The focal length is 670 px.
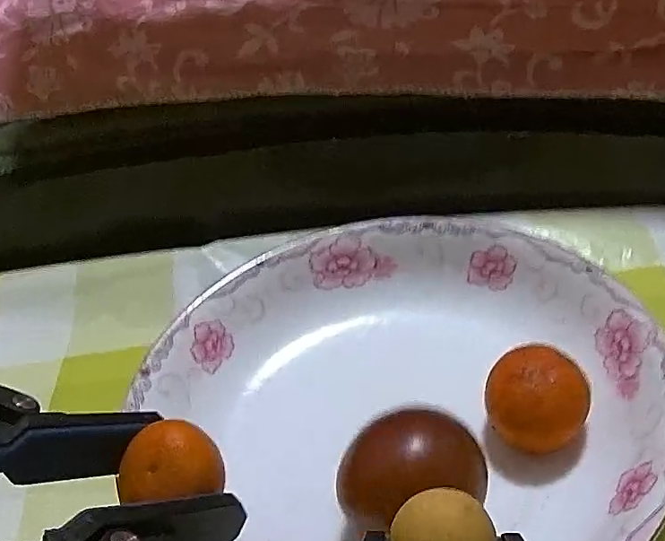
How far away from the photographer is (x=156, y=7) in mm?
291

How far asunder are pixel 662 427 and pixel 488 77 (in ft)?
0.596

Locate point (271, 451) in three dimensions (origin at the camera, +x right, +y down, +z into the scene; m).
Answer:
(-0.022, 0.061, 0.220)

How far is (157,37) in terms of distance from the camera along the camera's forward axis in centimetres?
29.4

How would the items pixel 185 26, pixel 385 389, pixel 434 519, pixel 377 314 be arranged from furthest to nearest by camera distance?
pixel 185 26
pixel 377 314
pixel 385 389
pixel 434 519

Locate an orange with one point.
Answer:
[172,461]

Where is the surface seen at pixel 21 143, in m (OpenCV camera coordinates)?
(-0.177, -0.077, 0.343)

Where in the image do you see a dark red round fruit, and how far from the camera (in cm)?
[412, 467], 16.5 cm

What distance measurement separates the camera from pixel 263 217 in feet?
1.079

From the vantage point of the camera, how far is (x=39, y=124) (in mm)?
337

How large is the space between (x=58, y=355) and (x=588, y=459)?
0.762 feet

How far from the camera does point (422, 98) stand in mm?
300

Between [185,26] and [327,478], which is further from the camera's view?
[185,26]

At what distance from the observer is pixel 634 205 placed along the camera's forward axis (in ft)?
0.994

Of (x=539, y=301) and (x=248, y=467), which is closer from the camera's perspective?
(x=248, y=467)

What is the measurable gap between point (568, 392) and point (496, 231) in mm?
86

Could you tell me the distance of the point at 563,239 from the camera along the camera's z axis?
28.7 cm

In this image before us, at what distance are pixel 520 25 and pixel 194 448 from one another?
0.738 feet

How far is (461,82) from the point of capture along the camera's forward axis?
0.966 ft
